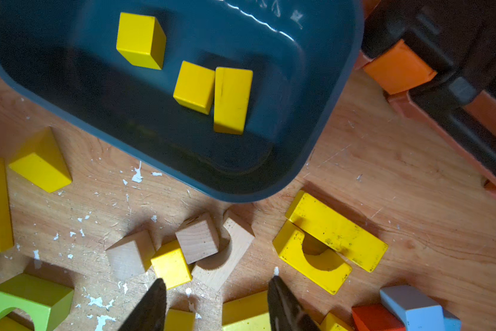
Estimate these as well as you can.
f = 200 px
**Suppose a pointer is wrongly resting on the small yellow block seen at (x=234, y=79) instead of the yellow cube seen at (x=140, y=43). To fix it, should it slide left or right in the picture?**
Left.

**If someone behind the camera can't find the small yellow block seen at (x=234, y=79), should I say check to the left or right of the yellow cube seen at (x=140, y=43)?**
Right.

